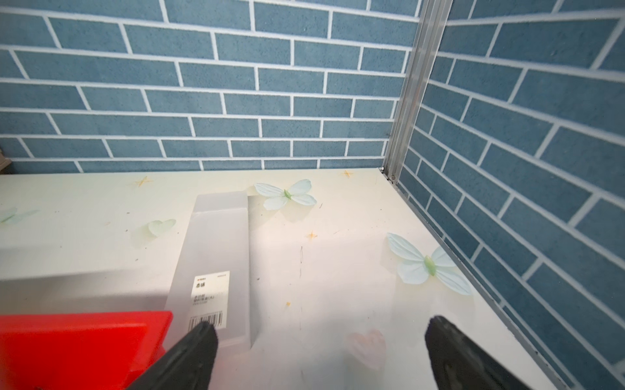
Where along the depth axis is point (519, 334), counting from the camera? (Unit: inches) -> 9.9 inches
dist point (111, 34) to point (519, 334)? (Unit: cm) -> 66.7 centimetres
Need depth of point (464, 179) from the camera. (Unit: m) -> 0.356 metres
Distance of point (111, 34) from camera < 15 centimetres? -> no
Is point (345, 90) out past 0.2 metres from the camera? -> yes
